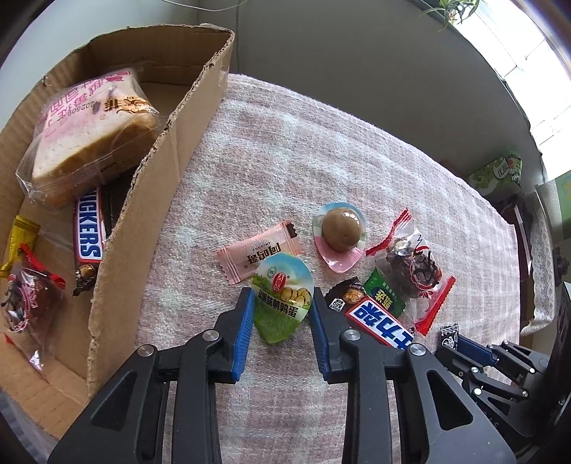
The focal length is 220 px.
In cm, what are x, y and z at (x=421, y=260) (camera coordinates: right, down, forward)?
(9.9, 1.7, 13.1)

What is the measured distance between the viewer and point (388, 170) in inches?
7.21

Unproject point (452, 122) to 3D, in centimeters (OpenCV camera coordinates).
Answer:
(56.7, -38.0, 48.4)

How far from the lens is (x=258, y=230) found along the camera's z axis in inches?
5.31

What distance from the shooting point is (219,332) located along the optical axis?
3.10 inches

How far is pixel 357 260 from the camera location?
0.148m

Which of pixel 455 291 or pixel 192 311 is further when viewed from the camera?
pixel 455 291

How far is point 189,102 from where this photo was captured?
0.079 metres

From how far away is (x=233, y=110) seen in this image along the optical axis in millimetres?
155

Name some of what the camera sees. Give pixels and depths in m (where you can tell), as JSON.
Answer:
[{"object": "box", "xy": [157, 199], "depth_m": 0.088}, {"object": "quail-egg pack", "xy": [281, 296], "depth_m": 0.109}, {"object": "bread bag", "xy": [85, 131]}]

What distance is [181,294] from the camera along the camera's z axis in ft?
0.367

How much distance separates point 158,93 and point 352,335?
220mm

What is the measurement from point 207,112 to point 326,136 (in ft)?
0.328

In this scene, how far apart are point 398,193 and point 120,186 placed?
0.221 meters

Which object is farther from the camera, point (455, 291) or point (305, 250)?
point (455, 291)

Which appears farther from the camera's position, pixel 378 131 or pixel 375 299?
pixel 378 131

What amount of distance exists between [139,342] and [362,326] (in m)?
0.131

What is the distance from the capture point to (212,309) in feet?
0.375
